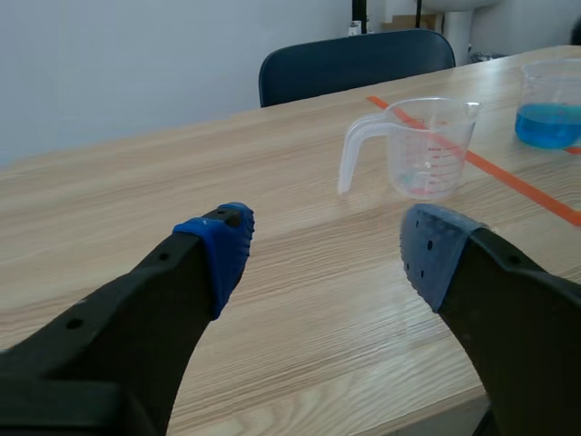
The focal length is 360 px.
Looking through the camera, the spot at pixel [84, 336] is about 6 cm away.
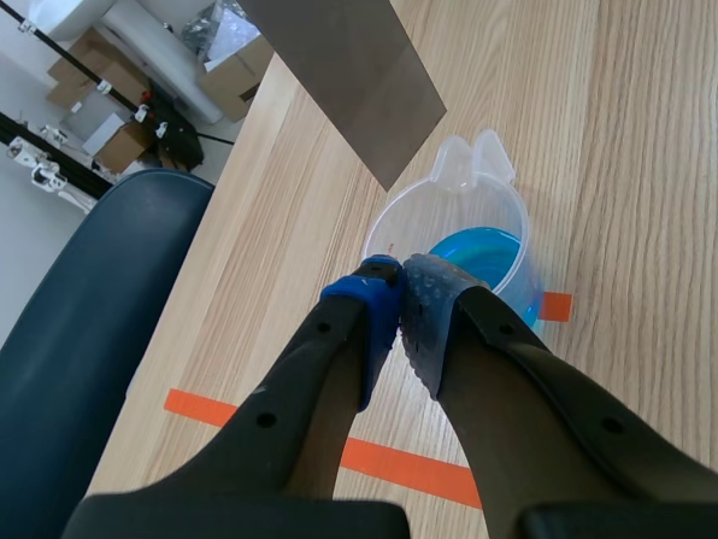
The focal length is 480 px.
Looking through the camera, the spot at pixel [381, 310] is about 11 cm away.
